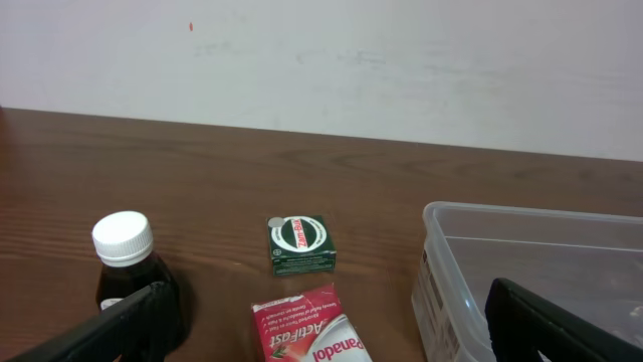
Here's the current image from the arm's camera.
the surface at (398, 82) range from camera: 56.9 centimeters
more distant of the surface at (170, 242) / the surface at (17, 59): The surface at (17, 59)
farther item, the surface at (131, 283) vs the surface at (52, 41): The surface at (52, 41)
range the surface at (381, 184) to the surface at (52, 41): 58.1 centimeters
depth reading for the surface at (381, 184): 48.8 centimeters
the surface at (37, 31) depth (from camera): 52.3 centimeters
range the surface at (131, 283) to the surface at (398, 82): 50.2 centimeters
